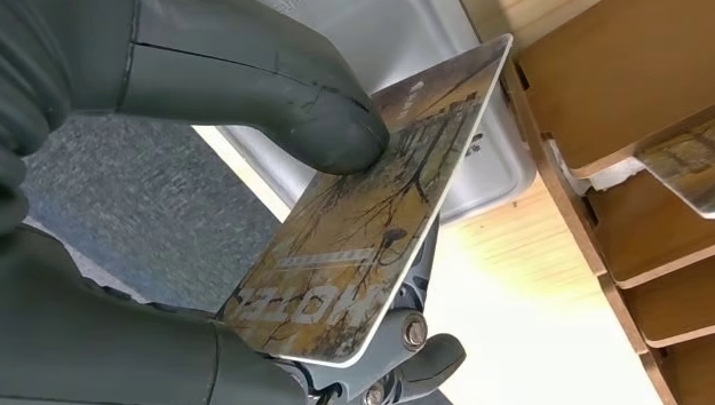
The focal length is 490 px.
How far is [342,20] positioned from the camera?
147mm

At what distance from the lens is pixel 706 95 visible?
10.7cm

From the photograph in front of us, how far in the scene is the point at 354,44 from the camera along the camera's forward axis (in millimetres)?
151

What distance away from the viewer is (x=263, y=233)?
1.34 m

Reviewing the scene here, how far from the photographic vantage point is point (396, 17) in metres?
0.15

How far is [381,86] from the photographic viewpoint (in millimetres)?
158

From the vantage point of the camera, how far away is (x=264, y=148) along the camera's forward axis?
169 millimetres

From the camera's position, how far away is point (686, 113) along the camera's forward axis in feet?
0.35
